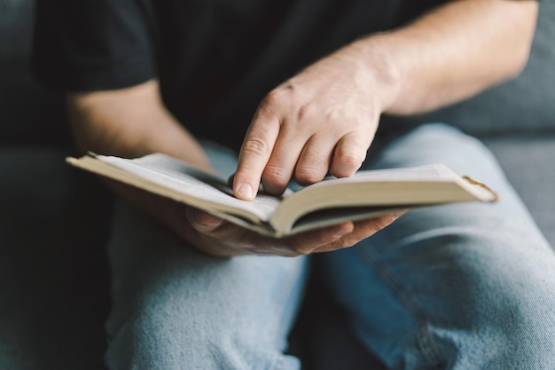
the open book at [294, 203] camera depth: 53.8 cm
